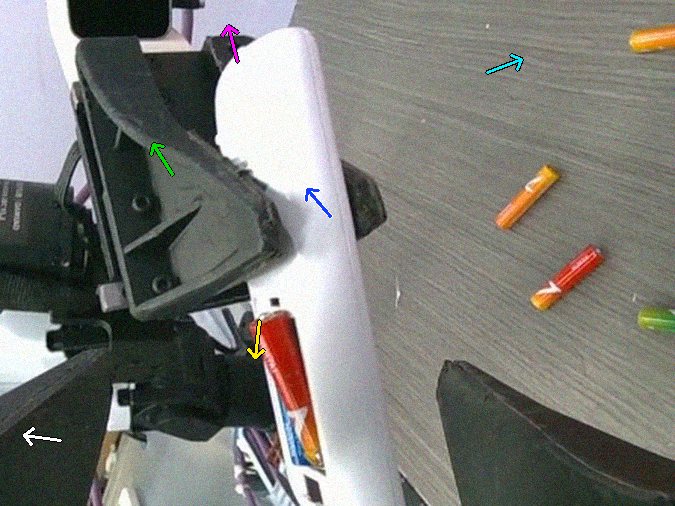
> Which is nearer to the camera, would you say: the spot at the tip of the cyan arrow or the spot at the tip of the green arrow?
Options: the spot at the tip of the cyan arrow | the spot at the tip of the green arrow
the spot at the tip of the green arrow
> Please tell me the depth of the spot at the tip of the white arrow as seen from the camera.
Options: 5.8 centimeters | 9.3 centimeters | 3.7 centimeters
9.3 centimeters
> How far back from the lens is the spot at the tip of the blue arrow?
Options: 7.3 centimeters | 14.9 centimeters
14.9 centimeters
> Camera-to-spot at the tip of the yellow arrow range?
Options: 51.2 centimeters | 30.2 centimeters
51.2 centimeters
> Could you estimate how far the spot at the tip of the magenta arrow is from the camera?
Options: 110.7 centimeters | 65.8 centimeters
65.8 centimeters
